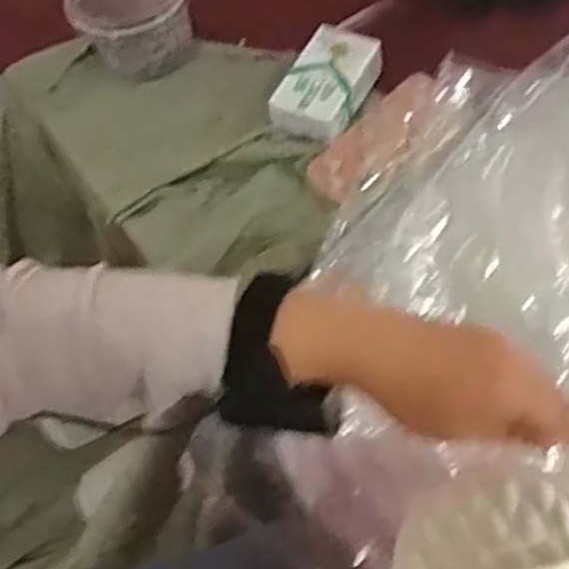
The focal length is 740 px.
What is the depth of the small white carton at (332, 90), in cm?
71.3
